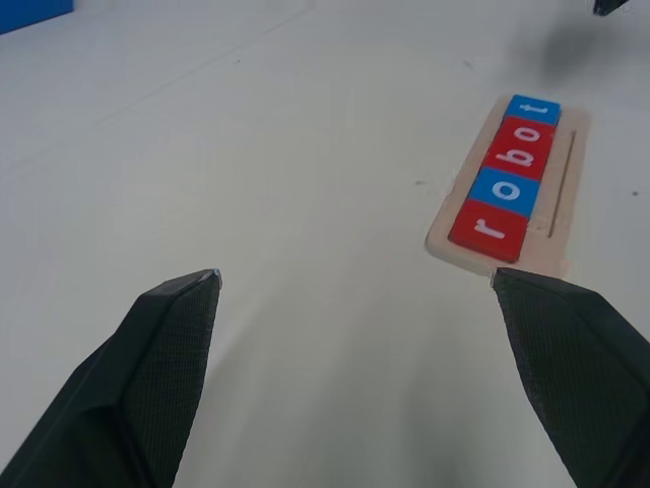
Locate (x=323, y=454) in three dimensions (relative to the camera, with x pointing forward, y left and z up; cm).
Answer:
(13.3, 0.0, -7.0)

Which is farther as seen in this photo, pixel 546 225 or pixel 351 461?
pixel 546 225

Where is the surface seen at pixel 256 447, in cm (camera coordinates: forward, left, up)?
(13.3, 2.3, -6.8)

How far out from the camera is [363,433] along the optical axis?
0.138 meters

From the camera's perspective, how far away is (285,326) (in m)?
0.168

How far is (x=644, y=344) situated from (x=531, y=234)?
14.2 cm

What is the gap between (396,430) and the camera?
13.9 centimetres

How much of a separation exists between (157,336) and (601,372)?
0.246ft

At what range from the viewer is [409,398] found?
0.482ft

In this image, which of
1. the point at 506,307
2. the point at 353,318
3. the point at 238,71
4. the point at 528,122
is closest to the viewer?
the point at 506,307

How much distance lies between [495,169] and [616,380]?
0.179 meters

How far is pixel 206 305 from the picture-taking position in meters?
0.095

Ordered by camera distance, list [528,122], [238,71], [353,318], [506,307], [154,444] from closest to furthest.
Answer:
[154,444]
[506,307]
[353,318]
[528,122]
[238,71]

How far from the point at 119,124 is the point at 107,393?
26.8 centimetres

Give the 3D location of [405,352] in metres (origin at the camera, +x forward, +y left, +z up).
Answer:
(0.160, -0.032, -0.042)

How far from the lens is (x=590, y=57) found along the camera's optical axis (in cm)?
32.3

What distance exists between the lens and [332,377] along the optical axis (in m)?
0.152

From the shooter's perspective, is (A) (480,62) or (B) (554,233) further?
(A) (480,62)

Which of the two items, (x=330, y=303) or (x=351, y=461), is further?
(x=330, y=303)

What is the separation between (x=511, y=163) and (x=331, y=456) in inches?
7.17

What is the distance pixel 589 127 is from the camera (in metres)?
0.260

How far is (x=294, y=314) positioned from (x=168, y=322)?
10.2cm

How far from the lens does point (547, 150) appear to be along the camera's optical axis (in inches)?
9.22
